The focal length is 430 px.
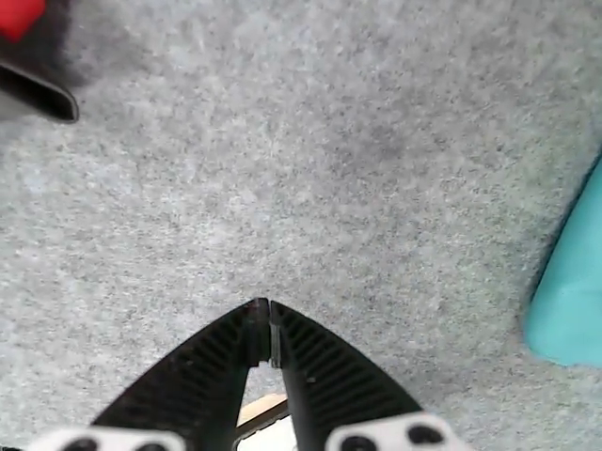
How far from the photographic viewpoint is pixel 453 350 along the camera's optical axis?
9.04 inches

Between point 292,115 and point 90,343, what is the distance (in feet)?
0.505

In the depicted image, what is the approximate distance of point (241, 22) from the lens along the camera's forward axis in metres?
0.133

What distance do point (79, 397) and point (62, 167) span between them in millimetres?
146

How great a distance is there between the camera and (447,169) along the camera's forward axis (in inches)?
6.51

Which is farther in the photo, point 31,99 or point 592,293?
point 592,293

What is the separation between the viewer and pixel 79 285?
19.1 cm

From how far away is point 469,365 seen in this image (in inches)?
9.36

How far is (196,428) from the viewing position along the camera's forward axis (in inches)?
3.03

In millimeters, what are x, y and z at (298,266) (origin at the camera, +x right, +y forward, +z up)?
(4, 191, -20)

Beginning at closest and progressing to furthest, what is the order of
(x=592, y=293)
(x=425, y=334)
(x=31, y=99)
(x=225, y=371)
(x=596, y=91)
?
(x=225, y=371), (x=31, y=99), (x=596, y=91), (x=592, y=293), (x=425, y=334)

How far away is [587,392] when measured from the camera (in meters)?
0.259

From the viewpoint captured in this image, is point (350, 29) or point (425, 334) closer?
point (350, 29)

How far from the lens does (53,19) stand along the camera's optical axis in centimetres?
12.9

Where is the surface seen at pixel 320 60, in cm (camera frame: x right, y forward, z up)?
(1.0, 14.0, 5.3)

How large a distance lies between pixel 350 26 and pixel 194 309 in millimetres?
139

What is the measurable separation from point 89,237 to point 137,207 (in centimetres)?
2.6

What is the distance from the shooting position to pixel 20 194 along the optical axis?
164mm

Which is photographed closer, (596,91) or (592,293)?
(596,91)

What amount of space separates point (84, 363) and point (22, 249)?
0.075 meters

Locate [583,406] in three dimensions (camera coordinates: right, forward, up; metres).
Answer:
(0.185, 0.268, -0.116)

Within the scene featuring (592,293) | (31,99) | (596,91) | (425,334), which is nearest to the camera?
(31,99)
